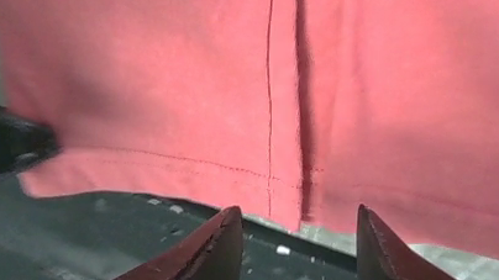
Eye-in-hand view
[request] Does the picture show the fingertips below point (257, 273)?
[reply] No
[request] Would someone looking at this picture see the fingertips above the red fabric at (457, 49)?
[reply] No
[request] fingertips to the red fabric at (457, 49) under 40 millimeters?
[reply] No
